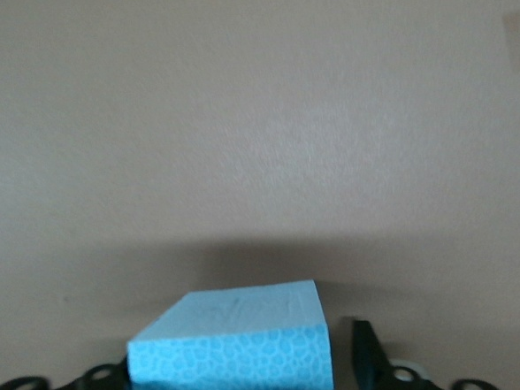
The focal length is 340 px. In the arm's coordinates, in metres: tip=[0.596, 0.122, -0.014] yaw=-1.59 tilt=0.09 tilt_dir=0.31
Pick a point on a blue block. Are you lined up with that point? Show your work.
Blue block: pixel (235, 353)
Where the gripper would land: (264, 330)
Gap right in the image ≈ -0.001 m
Gap up in the image ≈ 0.018 m, after correcting for the viewing angle (in raw pixels, the point is below the landing spot)
Image right, in the arm's axes = (cos(yaw), sin(yaw)) = (cos(-1.59), sin(-1.59)) = (-0.019, -1.000)
Image up, in the arm's axes = (-sin(yaw), cos(yaw)) = (1.000, -0.019)
Move = gap right · image right + gap up · image up = -0.001 · (-0.019, -1.000) + 0.018 · (1.000, -0.019) = (0.018, 0.001) m
New position = tip + move = (0.596, 0.122) + (0.018, 0.001) = (0.614, 0.123) m
Distance to move = √(0.018² + 0.001²) = 0.018 m
Lined up (within 0.02 m)? 0.018 < 0.02, so yes
